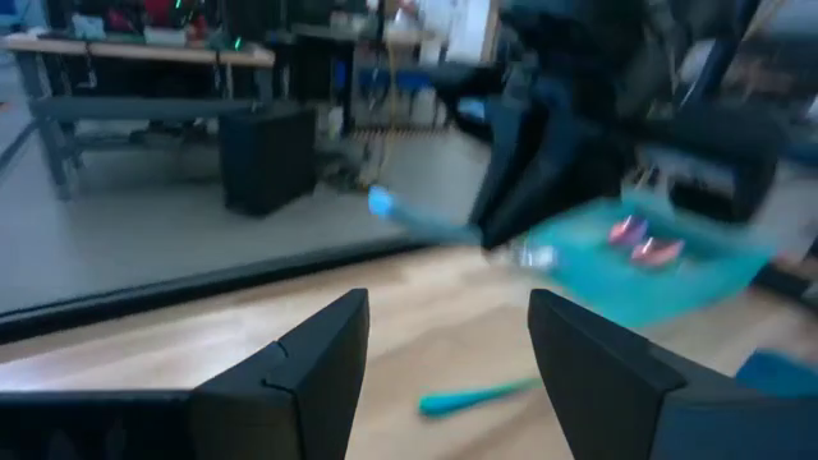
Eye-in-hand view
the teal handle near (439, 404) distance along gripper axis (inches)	5.5
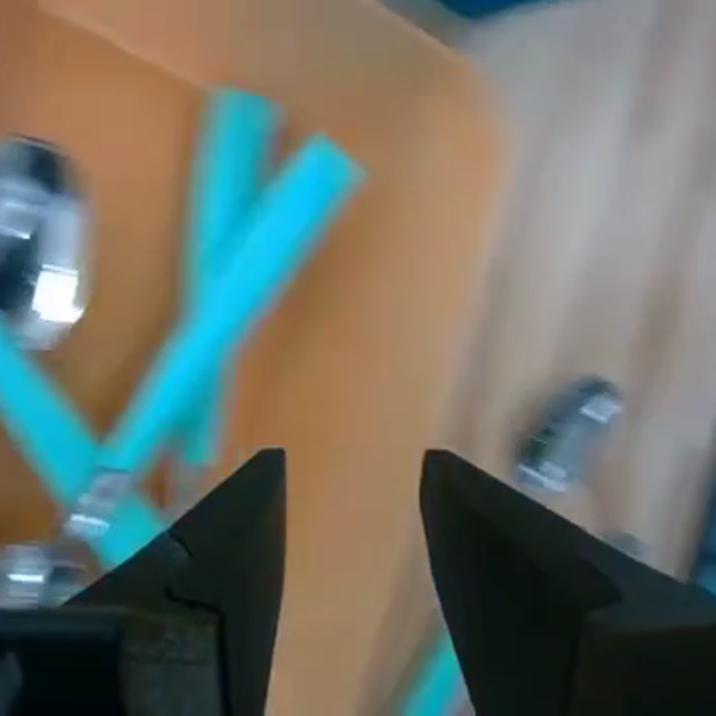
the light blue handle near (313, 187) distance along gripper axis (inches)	4.1
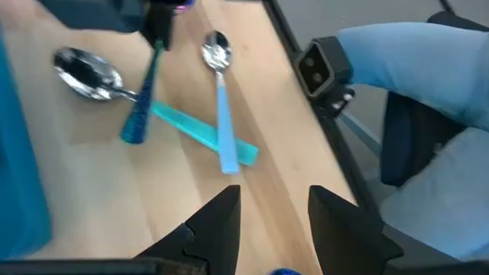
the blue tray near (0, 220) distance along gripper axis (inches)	3.5
